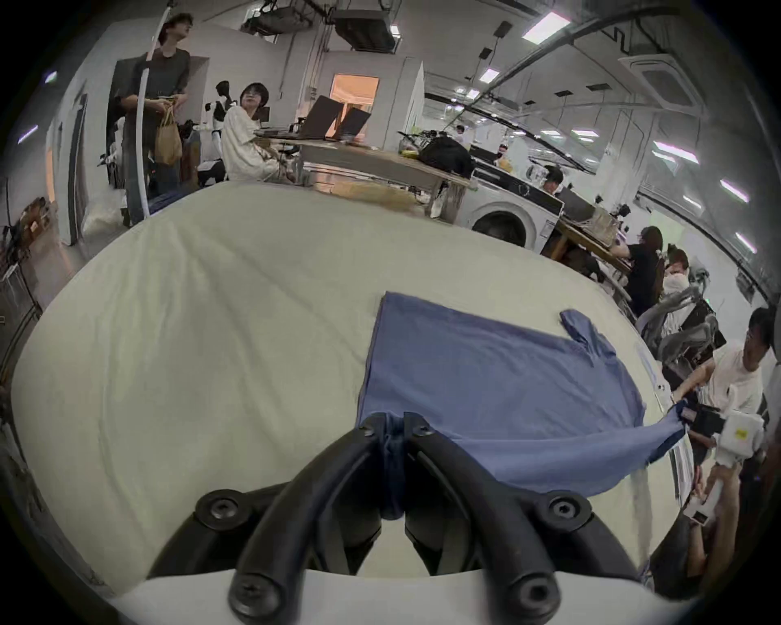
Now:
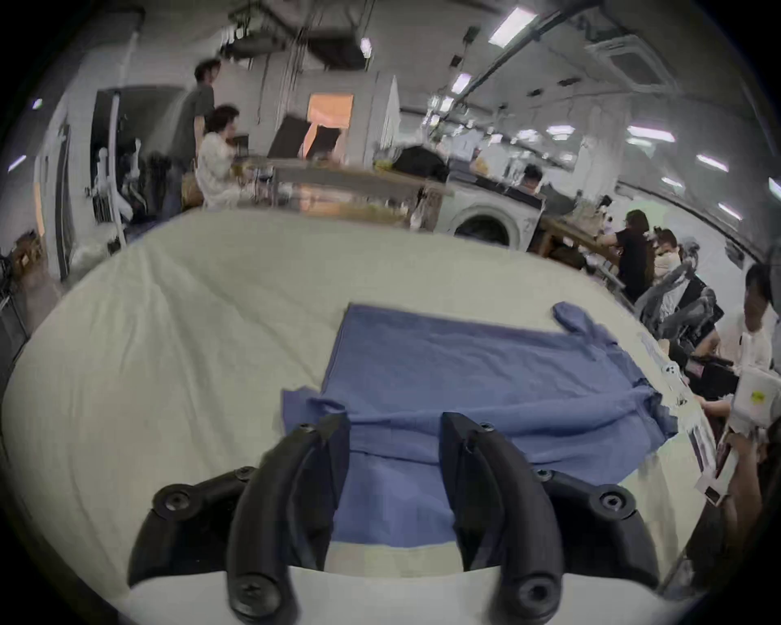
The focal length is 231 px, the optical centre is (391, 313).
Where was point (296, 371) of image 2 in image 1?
[342, 354]
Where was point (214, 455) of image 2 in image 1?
[256, 452]
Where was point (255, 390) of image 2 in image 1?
[297, 371]
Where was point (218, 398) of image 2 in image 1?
[254, 382]
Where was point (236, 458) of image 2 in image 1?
[282, 455]
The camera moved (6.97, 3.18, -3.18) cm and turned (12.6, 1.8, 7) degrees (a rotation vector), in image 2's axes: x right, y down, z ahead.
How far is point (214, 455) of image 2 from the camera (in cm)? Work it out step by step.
In image 1: (256, 452)
Lens distortion: too large to triangulate
Estimated depth ≈ 16.1 cm
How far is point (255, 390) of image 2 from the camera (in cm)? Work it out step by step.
In image 1: (297, 371)
Lens distortion: too large to triangulate
Estimated depth ≈ 24.8 cm
